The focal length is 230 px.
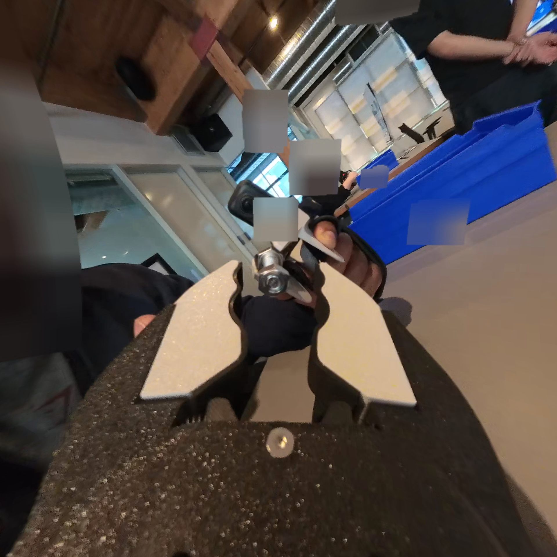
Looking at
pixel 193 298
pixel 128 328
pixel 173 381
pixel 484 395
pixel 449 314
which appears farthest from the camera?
pixel 128 328

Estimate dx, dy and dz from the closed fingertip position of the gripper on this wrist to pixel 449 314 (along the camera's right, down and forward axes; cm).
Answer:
(17.4, 4.6, 9.5)

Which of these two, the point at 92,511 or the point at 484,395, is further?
the point at 484,395

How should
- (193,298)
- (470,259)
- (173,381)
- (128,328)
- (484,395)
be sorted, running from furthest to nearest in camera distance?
(128,328) → (470,259) → (484,395) → (193,298) → (173,381)

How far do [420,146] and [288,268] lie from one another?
1978mm

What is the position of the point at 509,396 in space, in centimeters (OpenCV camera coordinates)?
(15.0, 7.6, 15.2)

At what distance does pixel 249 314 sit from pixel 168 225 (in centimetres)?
253.6

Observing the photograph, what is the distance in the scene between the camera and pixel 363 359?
0.073 m

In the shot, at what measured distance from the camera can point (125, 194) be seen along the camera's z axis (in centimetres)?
249.3

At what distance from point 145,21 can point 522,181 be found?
146.23 inches

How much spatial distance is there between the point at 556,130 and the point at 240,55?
4355 mm

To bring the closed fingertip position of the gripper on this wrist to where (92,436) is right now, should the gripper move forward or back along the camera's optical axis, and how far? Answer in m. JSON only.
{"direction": "back", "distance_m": 0.091}

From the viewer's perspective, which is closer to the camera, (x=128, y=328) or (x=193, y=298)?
(x=193, y=298)

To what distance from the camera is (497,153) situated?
30.5 centimetres

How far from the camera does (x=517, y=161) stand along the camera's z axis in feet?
1.002

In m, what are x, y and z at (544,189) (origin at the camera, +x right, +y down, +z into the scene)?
(0.350, -0.117, 0.308)

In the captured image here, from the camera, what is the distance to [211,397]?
6.5 cm

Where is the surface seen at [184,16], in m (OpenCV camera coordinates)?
(-0.918, -2.563, 2.285)

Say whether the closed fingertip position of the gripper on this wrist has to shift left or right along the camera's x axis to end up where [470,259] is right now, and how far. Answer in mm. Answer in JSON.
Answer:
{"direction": "right", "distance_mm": 238}

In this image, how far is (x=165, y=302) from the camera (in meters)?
0.401

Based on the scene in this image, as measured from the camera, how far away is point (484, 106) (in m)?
1.008

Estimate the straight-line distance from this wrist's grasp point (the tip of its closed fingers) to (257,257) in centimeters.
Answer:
3.3

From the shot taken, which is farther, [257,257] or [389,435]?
[257,257]

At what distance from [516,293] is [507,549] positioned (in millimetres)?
243

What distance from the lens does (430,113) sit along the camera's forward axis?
15.662ft

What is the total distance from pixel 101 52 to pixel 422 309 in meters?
3.721

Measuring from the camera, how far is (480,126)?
43.0 cm
